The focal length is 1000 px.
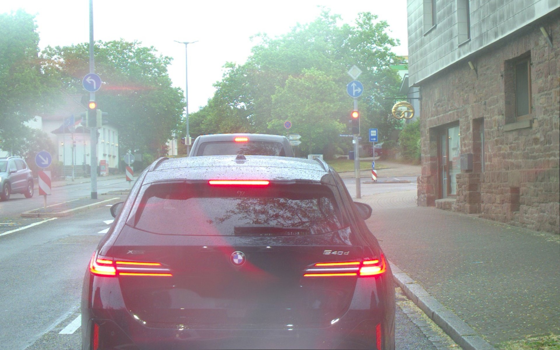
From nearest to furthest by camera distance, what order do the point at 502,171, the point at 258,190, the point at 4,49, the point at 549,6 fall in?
the point at 258,190
the point at 549,6
the point at 502,171
the point at 4,49

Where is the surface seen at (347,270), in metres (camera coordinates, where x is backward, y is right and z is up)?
(-5.36, 0.37, -0.53)

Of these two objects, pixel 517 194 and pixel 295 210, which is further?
pixel 517 194

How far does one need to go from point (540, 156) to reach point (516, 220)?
5.42 feet

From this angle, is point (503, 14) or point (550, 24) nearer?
point (550, 24)

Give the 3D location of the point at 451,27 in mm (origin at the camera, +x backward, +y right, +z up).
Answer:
(-22732, 3952, 3242)

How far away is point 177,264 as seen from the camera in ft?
17.6

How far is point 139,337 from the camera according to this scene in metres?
5.35

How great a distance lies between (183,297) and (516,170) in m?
14.7

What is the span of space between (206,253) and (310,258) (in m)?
0.56

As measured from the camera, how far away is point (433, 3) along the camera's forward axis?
25099 mm

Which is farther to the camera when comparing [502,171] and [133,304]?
[502,171]

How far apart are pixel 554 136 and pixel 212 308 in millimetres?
12407

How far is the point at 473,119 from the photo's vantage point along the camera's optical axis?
875 inches

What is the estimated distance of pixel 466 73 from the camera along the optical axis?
22675 millimetres

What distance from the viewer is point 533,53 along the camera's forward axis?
17763mm

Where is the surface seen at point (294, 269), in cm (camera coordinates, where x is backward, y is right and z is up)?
(-530, 9, -52)

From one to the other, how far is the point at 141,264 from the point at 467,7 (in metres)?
17.3

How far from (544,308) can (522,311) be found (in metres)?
0.25

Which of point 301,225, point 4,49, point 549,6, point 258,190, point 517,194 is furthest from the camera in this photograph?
point 4,49

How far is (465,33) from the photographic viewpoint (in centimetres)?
2151

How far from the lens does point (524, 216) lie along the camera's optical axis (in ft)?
59.3

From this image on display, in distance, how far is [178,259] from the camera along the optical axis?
534cm
